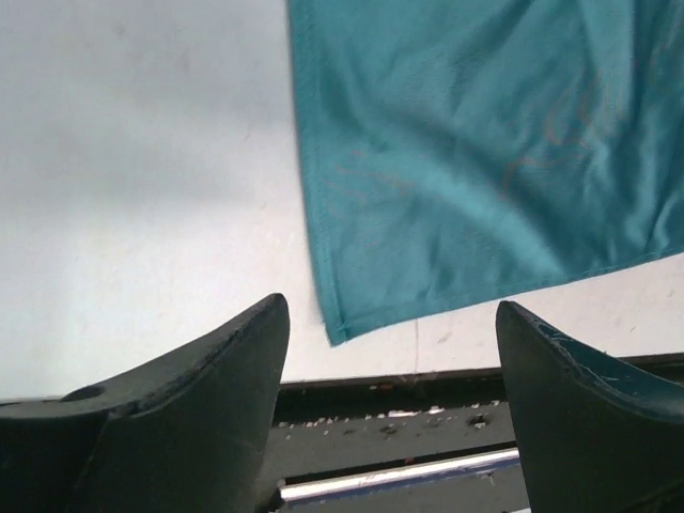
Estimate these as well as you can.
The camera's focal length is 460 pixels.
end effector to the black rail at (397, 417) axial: 2 cm
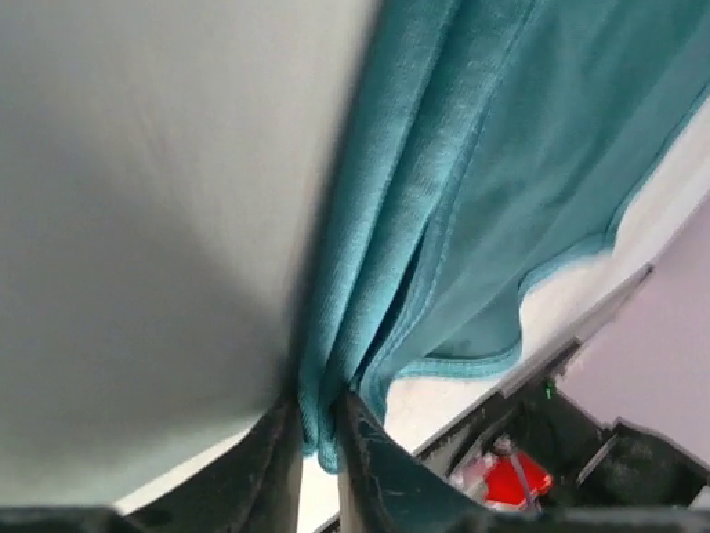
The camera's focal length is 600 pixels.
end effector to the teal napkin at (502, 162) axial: 4 cm
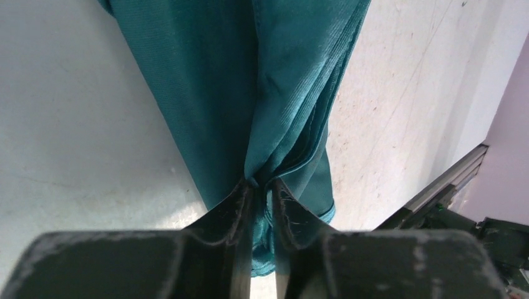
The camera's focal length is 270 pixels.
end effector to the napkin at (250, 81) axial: 3 cm
